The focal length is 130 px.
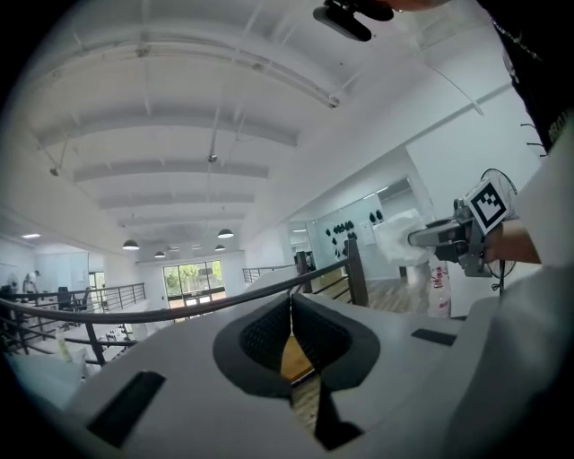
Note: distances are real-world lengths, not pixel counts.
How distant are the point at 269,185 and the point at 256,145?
1.317 metres

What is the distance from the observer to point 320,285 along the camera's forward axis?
3.948 m

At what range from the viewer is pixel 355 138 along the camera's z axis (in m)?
1.652

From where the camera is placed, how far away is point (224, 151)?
263.4cm

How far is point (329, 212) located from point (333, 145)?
8.608 ft

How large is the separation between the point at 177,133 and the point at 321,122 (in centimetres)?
267.8

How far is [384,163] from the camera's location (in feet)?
5.451

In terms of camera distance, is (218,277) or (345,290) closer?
(345,290)

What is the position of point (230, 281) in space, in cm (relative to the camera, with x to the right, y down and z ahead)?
(-294.9, 272.0, 641.1)

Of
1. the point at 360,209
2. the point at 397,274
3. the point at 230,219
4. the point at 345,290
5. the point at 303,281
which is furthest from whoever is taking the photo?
the point at 230,219

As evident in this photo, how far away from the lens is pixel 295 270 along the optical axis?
2.911m

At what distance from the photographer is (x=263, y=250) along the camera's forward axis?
500.9 cm

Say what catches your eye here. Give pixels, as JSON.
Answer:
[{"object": "tissue", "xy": [398, 238]}]

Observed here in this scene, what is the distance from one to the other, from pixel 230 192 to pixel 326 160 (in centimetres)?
342.7

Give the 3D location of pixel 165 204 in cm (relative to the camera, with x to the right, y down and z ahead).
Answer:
(-376.9, -72.3, 329.1)

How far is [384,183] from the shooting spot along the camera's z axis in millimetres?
2613

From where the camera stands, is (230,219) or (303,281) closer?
(303,281)

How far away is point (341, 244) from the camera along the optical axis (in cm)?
410.7
